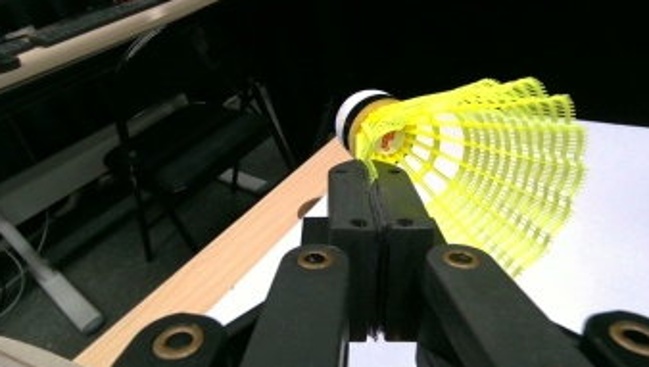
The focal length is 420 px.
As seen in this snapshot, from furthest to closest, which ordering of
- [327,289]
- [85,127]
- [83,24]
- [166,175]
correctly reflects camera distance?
[85,127] > [83,24] > [166,175] > [327,289]

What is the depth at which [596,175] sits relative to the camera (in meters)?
0.423

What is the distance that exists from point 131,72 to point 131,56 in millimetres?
37

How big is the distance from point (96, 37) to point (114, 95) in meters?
0.348

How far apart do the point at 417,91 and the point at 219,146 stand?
2.132ft

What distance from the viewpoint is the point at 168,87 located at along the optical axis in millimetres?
1016

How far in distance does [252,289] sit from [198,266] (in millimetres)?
106

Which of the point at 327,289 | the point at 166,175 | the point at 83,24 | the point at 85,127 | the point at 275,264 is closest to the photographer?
the point at 327,289

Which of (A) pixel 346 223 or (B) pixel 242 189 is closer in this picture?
(A) pixel 346 223

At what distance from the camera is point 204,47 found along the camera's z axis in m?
1.079

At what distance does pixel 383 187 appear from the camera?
103 mm

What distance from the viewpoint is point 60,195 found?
149.1cm

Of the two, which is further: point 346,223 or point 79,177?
point 79,177

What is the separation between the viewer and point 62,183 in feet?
4.866

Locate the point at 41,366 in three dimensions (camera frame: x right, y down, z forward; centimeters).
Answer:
(-12.1, 7.8, 17.6)

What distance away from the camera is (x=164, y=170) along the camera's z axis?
1.120 m

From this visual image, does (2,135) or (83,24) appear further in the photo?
(2,135)

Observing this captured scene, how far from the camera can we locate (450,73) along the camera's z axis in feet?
3.970

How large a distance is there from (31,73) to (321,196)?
784 millimetres

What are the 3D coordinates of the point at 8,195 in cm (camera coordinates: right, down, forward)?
(-102.9, 3.9, 136.7)

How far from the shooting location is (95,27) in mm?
1218

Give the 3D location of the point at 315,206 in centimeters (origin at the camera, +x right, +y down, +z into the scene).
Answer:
(-1.0, 2.7, 47.3)

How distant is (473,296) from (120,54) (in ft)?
3.584
